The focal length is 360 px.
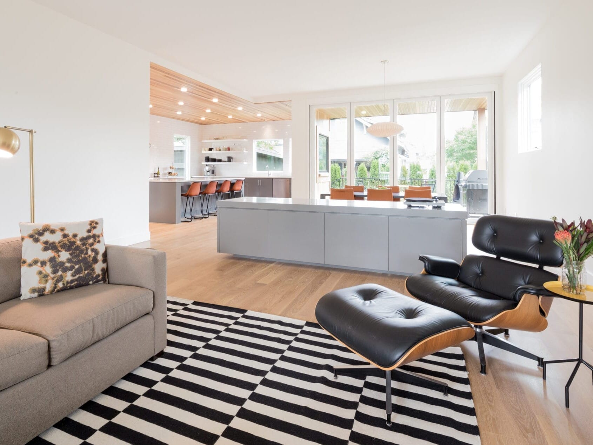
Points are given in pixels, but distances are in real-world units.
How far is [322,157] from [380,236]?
5.28 metres

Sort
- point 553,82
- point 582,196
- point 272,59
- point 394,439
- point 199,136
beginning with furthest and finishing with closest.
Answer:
1. point 199,136
2. point 272,59
3. point 553,82
4. point 582,196
5. point 394,439

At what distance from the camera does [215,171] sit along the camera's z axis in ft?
41.6

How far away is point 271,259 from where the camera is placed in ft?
14.7

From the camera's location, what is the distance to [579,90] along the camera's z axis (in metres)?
3.74

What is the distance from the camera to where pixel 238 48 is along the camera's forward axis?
18.5 ft

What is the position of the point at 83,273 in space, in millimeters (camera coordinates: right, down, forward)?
(-1187, 285, 2035)

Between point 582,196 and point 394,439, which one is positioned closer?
point 394,439

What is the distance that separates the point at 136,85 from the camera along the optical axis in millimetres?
5531

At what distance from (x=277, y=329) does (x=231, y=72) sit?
575cm

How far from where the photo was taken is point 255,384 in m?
1.87

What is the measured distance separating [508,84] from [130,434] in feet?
25.2

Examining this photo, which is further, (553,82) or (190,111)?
(190,111)

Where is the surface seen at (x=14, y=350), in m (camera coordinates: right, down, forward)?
(-1.04, 0.47, 1.35)

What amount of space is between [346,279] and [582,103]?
298 cm

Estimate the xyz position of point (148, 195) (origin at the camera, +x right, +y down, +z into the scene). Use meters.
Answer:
(-2.40, -0.43, 5.91)

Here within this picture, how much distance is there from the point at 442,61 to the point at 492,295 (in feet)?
17.7

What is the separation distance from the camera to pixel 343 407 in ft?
5.55

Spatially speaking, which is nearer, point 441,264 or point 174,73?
point 441,264

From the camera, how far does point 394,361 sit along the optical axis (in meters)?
1.52

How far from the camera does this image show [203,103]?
8.90 metres

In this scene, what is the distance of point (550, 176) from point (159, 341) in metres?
4.95

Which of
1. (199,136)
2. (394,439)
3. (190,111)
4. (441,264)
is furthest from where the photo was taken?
(199,136)
